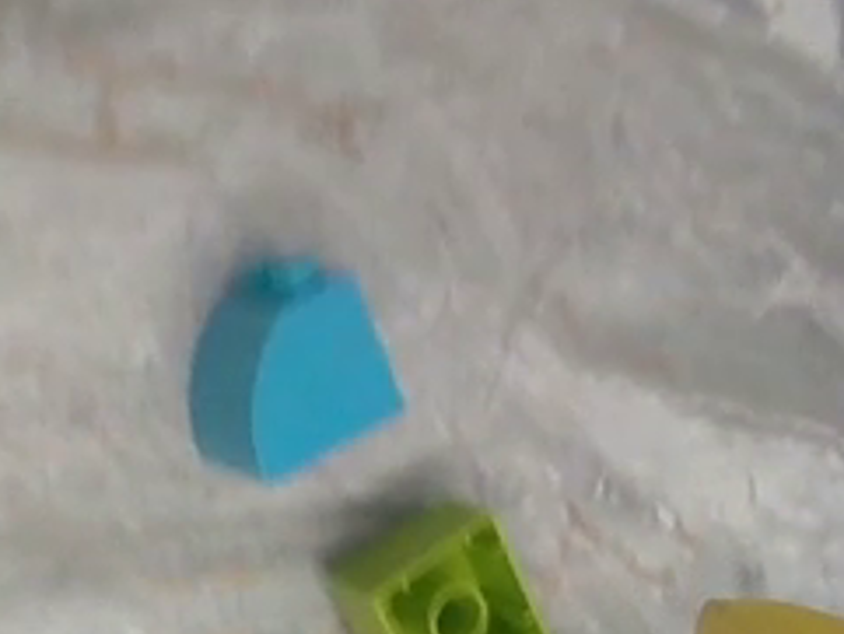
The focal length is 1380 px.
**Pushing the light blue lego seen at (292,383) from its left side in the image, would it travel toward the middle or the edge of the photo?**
the middle

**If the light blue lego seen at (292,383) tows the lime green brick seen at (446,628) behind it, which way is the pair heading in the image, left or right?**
left

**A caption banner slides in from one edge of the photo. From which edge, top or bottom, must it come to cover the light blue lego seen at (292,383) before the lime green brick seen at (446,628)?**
top

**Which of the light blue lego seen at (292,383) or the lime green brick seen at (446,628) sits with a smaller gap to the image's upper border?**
the light blue lego

